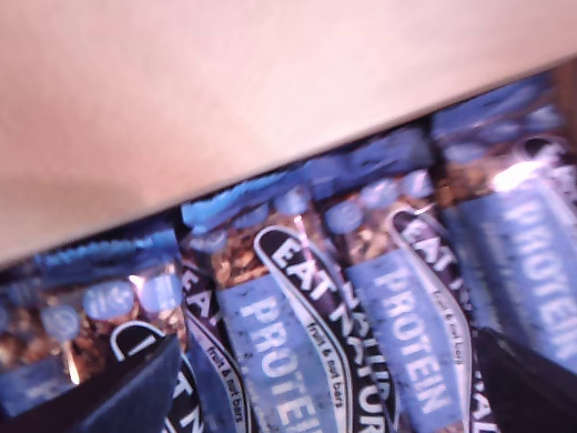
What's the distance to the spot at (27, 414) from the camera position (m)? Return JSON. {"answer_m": 0.091}
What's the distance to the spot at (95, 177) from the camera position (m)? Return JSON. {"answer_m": 0.111}
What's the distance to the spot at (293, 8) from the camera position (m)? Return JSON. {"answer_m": 0.104}
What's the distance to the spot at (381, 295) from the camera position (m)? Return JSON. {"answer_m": 0.174}
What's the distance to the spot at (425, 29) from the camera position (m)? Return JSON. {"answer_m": 0.113}
